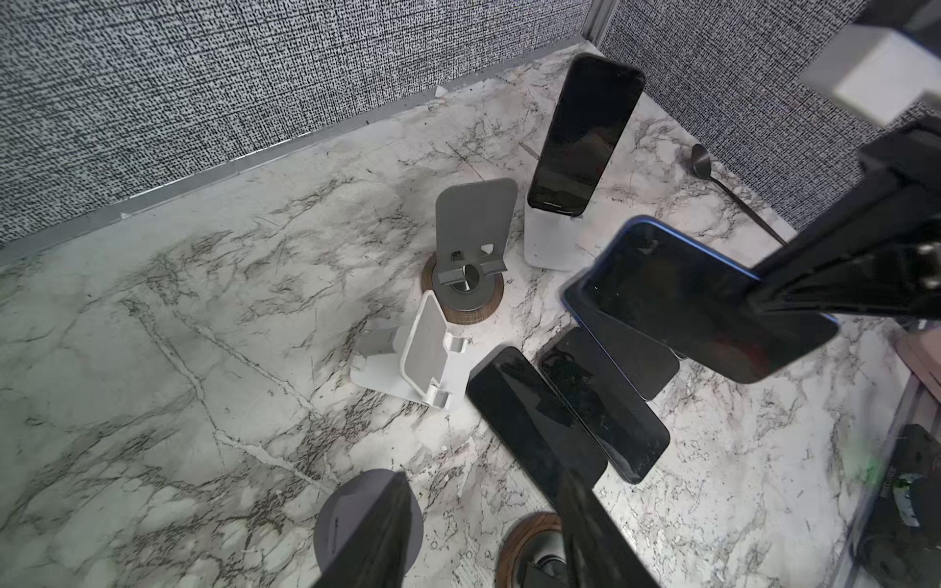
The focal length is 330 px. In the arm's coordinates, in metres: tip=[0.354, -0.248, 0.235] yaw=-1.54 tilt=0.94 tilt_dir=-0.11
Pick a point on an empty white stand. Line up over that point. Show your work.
Empty white stand: at (423, 356)
Going straight down, the gripper lands at: (434, 481)
Gap right in the image: about -0.017 m
Gap up in the image: about 0.083 m
Image right, in the arm's axes = (cos(yaw), sin(yaw)) = (cos(-1.54), sin(-1.54)) = (0.031, -1.000)
Image up, in the arm's axes = (-sin(yaw), cos(yaw)) = (1.000, 0.031)
Move = gap right * image right + gap up * image up = -0.017 * (0.031, -1.000) + 0.083 * (1.000, 0.031) = (0.082, 0.020) m
New position = tip + move = (0.354, -0.248) + (0.082, 0.020) = (0.436, -0.228) m
Length of the move = sqrt(0.082^2 + 0.020^2) = 0.084 m
Lined up before moving (within 0.02 m)? 0.084 >= 0.02, so no
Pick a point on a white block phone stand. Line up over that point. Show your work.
White block phone stand: at (553, 239)
Going straight down, the gripper lands at: (434, 481)
Gap right in the image: about 0.135 m
Gap up in the image: about 0.253 m
Image right, in the arm's axes = (cos(yaw), sin(yaw)) = (cos(-1.54), sin(-1.54)) = (0.031, -1.000)
Image up, in the arm's axes = (-sin(yaw), cos(yaw)) = (1.000, 0.031)
Move = gap right * image right + gap up * image up = 0.135 * (0.031, -1.000) + 0.253 * (1.000, 0.031) = (0.257, -0.127) m
New position = tip + move = (0.354, -0.248) + (0.257, -0.127) = (0.611, -0.375) m
Length of the move = sqrt(0.257^2 + (-0.127)^2) = 0.287 m
Lined up before moving (within 0.02 m)? 0.287 >= 0.02, so no
